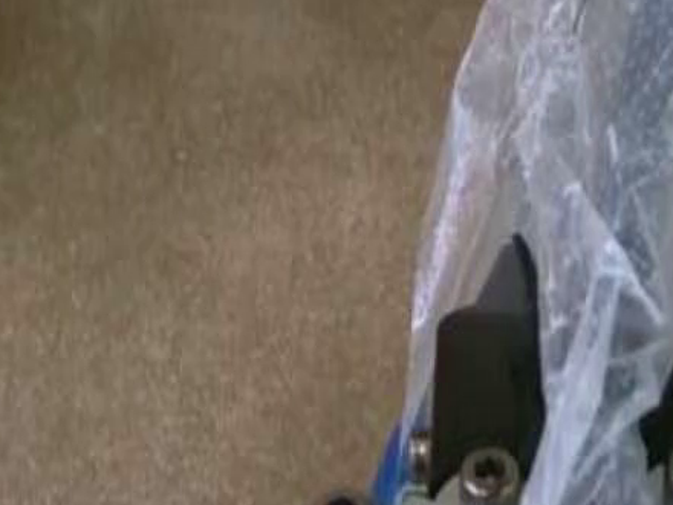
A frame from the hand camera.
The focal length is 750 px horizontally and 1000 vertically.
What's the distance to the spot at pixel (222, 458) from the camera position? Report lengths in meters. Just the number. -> 0.451
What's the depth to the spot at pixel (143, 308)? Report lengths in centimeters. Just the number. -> 49.5
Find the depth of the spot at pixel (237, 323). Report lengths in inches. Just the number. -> 19.5
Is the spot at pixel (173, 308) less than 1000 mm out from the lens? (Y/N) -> Y
